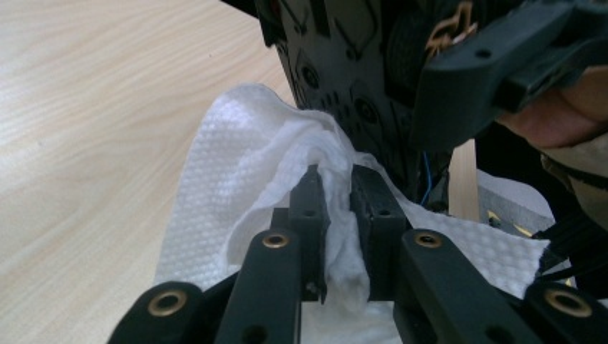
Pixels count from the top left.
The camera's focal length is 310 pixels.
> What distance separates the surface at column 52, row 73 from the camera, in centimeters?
21.7 cm.
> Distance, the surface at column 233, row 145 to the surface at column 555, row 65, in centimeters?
10.2 cm.
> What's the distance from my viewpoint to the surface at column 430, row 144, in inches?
3.0 in.
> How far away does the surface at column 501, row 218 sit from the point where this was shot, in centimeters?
147.1 cm.
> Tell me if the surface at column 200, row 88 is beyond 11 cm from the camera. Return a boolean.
True
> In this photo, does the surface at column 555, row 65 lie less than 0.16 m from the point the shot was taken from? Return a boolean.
True
